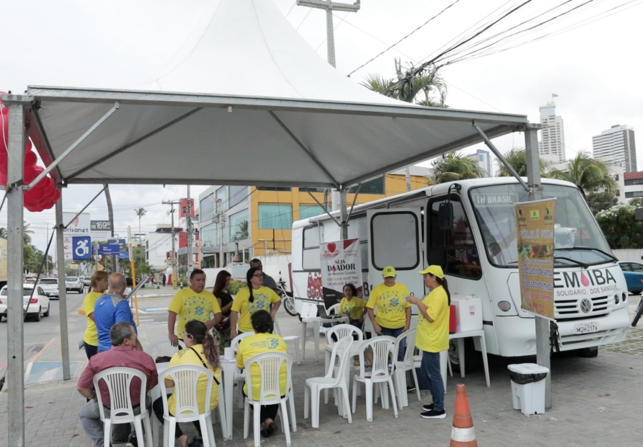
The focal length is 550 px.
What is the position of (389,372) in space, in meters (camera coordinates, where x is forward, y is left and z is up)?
(6.48, -0.80, -1.75)

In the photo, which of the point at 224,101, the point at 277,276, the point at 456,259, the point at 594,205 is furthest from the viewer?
the point at 594,205

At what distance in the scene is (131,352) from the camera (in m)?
4.75

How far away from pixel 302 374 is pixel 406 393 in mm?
2499

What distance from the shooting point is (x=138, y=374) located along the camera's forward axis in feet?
15.3

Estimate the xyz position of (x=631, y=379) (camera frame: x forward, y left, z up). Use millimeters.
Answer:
(7234, -4057, -2047)

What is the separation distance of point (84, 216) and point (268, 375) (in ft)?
46.7

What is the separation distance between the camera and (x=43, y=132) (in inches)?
245

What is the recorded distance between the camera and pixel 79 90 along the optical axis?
482cm

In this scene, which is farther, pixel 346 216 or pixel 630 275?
pixel 630 275

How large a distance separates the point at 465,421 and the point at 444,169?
53.1 ft

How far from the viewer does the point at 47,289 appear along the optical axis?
33719 millimetres

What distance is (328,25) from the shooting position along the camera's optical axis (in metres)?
16.1

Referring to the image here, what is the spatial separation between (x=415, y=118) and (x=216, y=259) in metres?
54.9

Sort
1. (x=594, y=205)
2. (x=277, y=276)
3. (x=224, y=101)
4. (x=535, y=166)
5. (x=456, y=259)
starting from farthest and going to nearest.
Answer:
1. (x=594, y=205)
2. (x=277, y=276)
3. (x=456, y=259)
4. (x=535, y=166)
5. (x=224, y=101)

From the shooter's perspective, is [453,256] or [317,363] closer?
[453,256]

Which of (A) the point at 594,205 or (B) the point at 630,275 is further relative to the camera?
(A) the point at 594,205

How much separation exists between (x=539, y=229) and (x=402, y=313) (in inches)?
83.0

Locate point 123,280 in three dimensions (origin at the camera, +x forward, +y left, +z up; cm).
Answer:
(615, 220, -64)

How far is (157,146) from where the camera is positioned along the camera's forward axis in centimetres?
803

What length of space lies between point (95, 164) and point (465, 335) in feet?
19.1

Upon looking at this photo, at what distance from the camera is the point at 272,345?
207 inches

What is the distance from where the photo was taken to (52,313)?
971 inches
